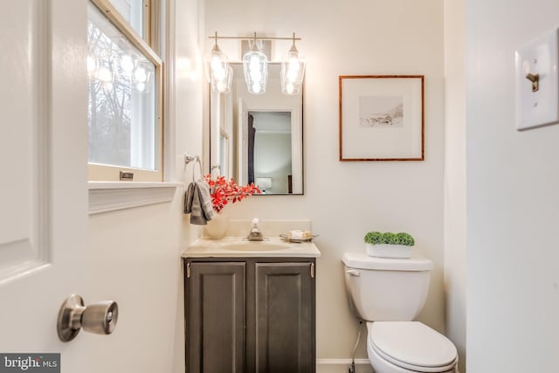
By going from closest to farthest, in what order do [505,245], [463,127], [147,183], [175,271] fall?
[505,245]
[147,183]
[175,271]
[463,127]

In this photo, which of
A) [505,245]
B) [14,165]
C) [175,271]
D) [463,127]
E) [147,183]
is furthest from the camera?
[463,127]

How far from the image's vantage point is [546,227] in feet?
1.25

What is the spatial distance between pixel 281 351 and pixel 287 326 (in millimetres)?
129

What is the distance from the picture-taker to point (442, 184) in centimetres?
192

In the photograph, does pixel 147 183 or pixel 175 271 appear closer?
pixel 147 183

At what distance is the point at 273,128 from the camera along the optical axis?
1.93 metres

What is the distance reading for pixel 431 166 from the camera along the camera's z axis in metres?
1.92

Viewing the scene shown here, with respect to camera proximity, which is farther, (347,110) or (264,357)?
(347,110)

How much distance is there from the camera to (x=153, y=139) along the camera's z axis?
124cm

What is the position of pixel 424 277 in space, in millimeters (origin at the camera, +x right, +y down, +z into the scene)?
(823, 517, 1710)

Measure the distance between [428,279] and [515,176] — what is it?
1491 millimetres

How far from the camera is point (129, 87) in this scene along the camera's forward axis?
1.03m

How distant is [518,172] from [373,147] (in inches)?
60.0

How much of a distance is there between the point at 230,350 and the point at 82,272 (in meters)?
1.23

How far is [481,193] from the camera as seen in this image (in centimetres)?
51

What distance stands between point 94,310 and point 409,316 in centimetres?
172

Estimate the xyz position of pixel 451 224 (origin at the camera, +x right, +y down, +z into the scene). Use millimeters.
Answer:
(1057, 237, 1851)

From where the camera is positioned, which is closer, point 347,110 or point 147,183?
point 147,183

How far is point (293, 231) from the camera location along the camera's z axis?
188 cm

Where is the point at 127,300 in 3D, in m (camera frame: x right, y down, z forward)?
(-0.46, 0.35, 0.91)

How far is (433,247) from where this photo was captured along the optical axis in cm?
192

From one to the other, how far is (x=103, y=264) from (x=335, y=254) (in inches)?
56.1
